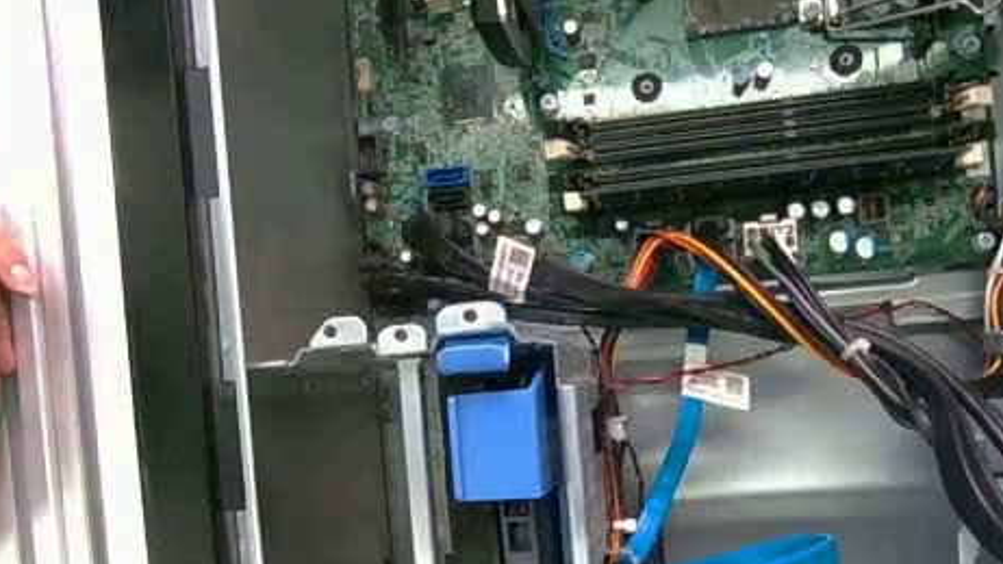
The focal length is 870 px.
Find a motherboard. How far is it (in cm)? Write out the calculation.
Position in the image: (611, 50)
Endpoints: (354, 68), (993, 68)
Size in pixels = 993 - 354 = 639 px
Real size ~ 24.5 cm
Distance = focal length * real size / size in pixels = 870 * 24.5 / 639 = 33.4 cm
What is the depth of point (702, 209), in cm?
33.1
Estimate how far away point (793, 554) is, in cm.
20.1
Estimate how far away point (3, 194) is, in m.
0.415
